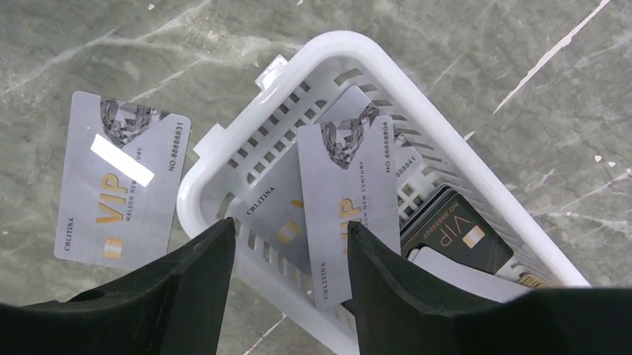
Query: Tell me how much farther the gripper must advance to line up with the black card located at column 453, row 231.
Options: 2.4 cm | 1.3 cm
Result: 2.4 cm
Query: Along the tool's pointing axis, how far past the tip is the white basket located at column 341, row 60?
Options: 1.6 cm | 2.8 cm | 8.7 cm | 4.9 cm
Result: 4.9 cm
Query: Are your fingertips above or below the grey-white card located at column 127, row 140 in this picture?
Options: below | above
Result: below
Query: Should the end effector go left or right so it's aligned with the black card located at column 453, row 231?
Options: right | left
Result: right
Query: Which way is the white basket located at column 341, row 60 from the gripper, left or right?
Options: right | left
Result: right
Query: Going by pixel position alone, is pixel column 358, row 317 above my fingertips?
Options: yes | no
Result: no
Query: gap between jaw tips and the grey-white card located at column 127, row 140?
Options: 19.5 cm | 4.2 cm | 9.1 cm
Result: 9.1 cm
